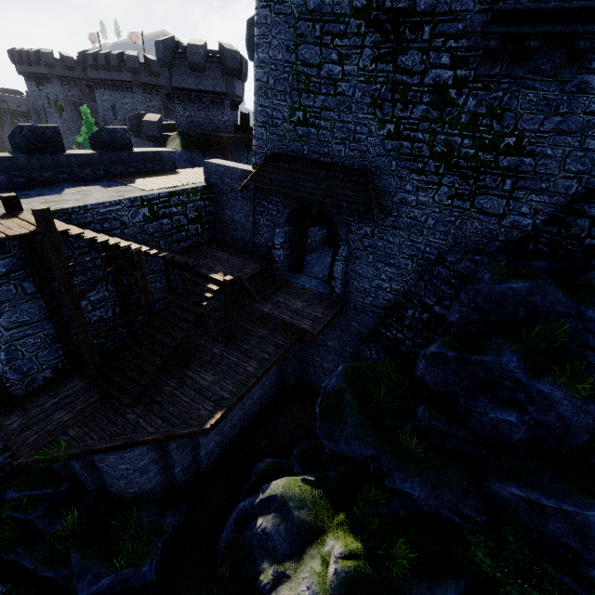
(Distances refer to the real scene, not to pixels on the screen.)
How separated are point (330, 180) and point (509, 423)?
948cm

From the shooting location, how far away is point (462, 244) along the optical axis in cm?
1027

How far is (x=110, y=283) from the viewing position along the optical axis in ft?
38.7

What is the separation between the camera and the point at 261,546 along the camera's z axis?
9.57 m

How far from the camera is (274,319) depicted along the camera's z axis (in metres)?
15.7

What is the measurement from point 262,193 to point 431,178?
7.09m

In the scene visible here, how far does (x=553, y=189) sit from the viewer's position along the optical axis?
8516 mm

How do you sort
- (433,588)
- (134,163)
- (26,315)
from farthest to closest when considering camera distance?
(134,163), (26,315), (433,588)

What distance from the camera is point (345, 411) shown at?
33.3 ft

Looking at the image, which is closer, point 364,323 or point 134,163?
point 364,323

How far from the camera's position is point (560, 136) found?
8.02m

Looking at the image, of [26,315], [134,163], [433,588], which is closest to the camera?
[433,588]

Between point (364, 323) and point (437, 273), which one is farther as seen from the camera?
point (364, 323)

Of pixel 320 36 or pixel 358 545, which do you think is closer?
pixel 358 545

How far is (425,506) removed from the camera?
840 centimetres

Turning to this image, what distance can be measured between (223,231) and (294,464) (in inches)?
446

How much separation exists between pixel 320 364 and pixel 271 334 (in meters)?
3.35

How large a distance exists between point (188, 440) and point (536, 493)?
10.6 m

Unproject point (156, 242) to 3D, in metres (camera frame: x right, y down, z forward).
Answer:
(-6.16, -2.42, 13.02)

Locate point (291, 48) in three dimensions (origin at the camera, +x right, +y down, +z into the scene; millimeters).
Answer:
(-212, -8738, 10453)

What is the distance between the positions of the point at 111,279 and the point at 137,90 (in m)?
40.7

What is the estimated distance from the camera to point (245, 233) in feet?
48.7

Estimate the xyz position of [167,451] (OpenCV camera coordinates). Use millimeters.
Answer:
(-4632, 5495, 10625)
